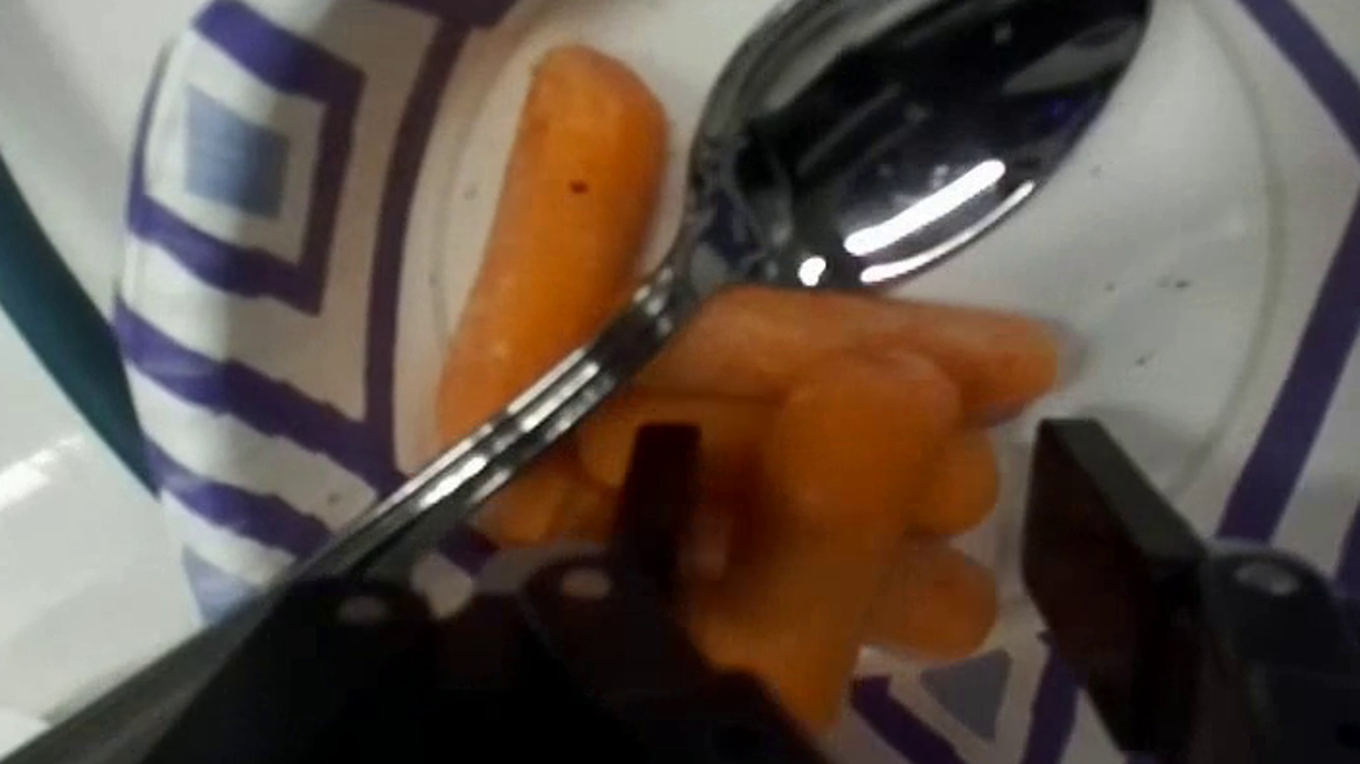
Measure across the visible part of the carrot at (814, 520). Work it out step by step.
Physical size: about 1.7 cm
Edges: (759, 498), (897, 554)
Size in pixels = sqrt((897 - 759)^2 + (554 - 498)^2) = 149 px
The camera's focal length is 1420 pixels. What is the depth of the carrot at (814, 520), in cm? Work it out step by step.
Depth = focal length * physical size / size in pixels = 1420 * 1.7 / 149 = 16.2 cm
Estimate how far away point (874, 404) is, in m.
0.154
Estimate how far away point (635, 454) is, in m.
0.153
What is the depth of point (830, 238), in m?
0.160
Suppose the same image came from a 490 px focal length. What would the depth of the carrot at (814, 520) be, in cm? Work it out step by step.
Depth = focal length * physical size / size in pixels = 490 * 1.7 / 149 = 5.6 cm
